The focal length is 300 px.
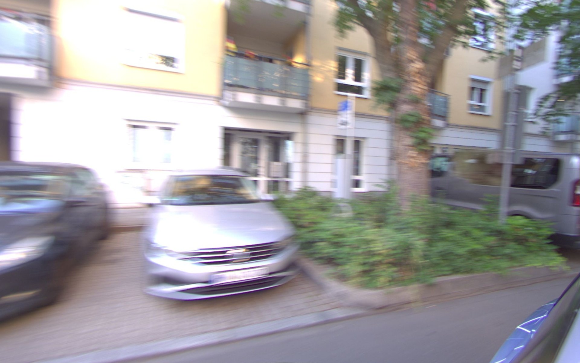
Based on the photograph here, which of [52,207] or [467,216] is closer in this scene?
[52,207]

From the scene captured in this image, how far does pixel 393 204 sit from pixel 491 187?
3316 millimetres

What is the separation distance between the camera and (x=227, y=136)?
1230 cm

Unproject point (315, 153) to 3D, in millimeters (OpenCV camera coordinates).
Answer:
(1042, -840, 10530)

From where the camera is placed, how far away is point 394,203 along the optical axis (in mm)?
4642

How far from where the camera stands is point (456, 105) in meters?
13.0

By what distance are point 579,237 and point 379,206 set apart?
10.8 feet

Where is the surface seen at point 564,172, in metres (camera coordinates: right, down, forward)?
(4.87, -0.10, 5.26)

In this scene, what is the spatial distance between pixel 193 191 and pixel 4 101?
28.0ft

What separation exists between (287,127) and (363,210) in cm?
517

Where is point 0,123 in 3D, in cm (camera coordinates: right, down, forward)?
(-966, -178, 1015)

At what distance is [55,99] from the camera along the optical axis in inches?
303

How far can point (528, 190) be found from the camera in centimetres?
581

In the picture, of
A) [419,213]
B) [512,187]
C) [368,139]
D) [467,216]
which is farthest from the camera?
[368,139]

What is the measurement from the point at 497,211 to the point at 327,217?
310cm

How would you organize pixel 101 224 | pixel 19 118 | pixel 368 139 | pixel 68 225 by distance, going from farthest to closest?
pixel 368 139
pixel 19 118
pixel 101 224
pixel 68 225

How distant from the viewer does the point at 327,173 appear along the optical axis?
10733mm

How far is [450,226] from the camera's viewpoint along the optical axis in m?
5.64

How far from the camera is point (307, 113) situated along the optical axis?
33.8 feet

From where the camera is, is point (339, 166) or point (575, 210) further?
point (339, 166)

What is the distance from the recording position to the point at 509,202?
6.15m

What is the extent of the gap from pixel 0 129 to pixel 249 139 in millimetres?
8537

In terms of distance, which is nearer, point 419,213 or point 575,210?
point 419,213
